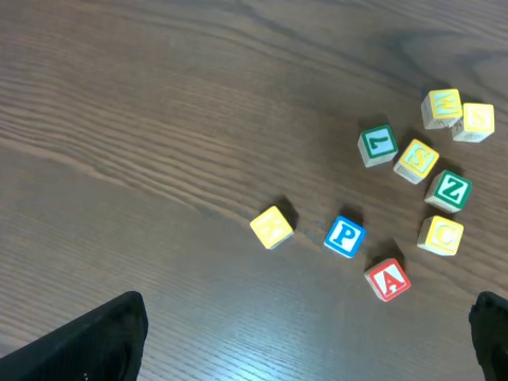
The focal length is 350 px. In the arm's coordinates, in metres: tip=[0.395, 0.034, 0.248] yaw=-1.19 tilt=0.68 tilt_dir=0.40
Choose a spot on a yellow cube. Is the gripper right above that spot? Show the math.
Yellow cube: pixel (271, 227)
Spot straight below the gripper: (306, 282)
Error right in the image: about -0.034 m
Error up in the image: about 0.051 m
Image right, in the arm's axes = (cos(yaw), sin(yaw)) = (cos(-1.19), sin(-1.19)) = (0.372, -0.928)
Image up, in the arm's axes = (-sin(yaw), cos(yaw)) = (0.928, 0.372)
Move = error right * image right + error up * image up = -0.034 * (0.372, -0.928) + 0.051 * (0.928, 0.372) = (0.035, 0.051) m
Goal = tip + move = (0.395, 0.034) + (0.035, 0.051) = (0.430, 0.085) m
Distance to move = sqrt(0.035^2 + 0.051^2) = 0.062 m
Lined up (within 0.02 m)? 0.062 >= 0.02, so no
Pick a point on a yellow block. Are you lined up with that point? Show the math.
Yellow block: pixel (445, 98)
Spot straight below the gripper: (306, 282)
Error right in the image: about 0.138 m
Error up in the image: about 0.182 m
Image right, in the arm's axes = (cos(yaw), sin(yaw)) = (cos(-1.19), sin(-1.19)) = (0.372, -0.928)
Image up, in the arm's axes = (-sin(yaw), cos(yaw)) = (0.928, 0.372)
Move = error right * image right + error up * image up = 0.138 * (0.372, -0.928) + 0.182 * (0.928, 0.372) = (0.220, -0.060) m
Goal = tip + move = (0.395, 0.034) + (0.220, -0.060) = (0.615, -0.026) m
Distance to move = sqrt(0.220^2 + (-0.060)^2) = 0.228 m
Lined up (within 0.02 m)? 0.228 >= 0.02, so no
